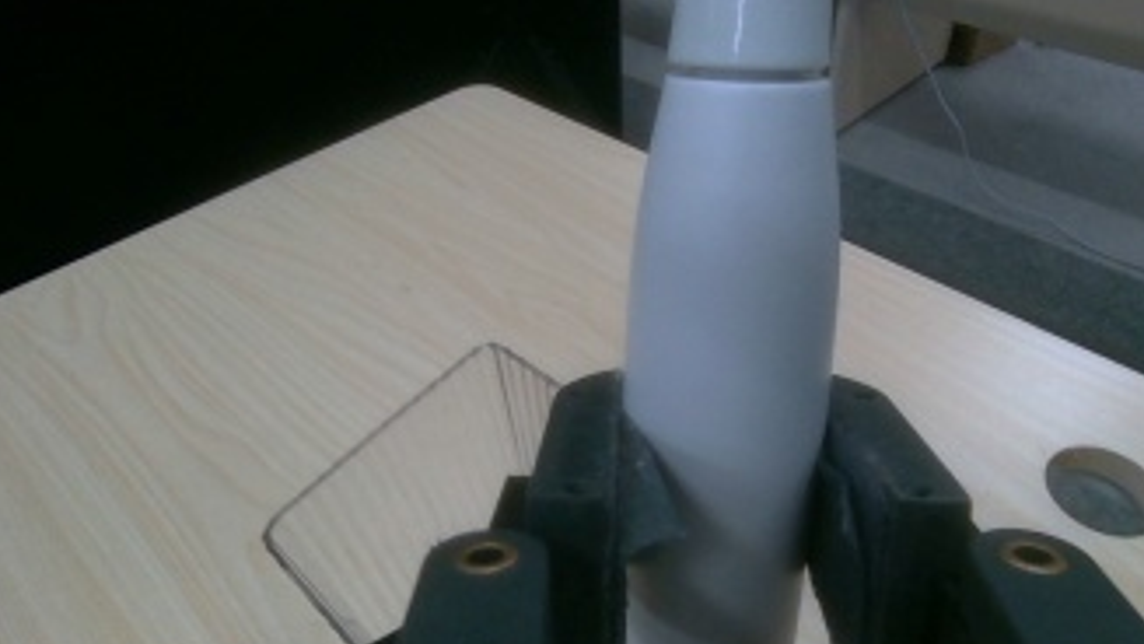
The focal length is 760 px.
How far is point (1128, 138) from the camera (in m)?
1.686
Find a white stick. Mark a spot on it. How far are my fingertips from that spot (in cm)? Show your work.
Where the fingertips would meet: at (702, 425), depth ≈ 11.2 cm
White stick: at (739, 215), depth ≈ 7.8 cm
Forward = object depth − fingertip depth = 7.8 − 11.2 = -3.4 cm
Right of the fingertips ≈ 0.1 cm
Down from the fingertips ≈ -2.3 cm
Straight-line distance = √(forward² + right² + down²) = √((-3.4)² + 0.1² + (-2.3)²) = 4.1 cm
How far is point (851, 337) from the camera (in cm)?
41.0
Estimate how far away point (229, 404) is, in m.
0.389
